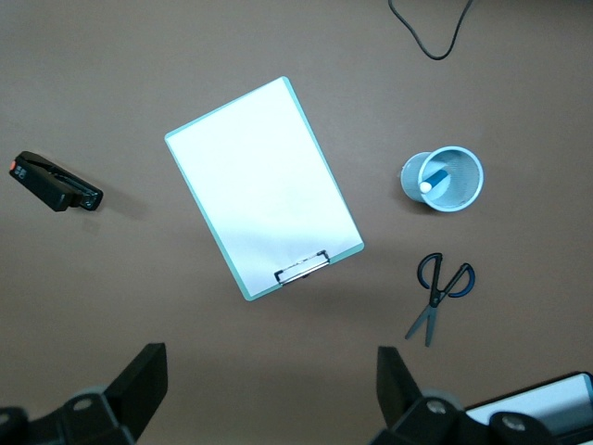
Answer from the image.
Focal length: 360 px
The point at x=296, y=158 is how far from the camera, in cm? 58.4 centimetres.
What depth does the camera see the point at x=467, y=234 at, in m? 0.596 metres.
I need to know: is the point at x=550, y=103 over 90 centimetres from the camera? No.
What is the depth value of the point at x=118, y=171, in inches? 23.4 inches.
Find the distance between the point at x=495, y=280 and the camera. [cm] 60.4 centimetres.
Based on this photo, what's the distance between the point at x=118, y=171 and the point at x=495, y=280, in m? 0.660 metres.
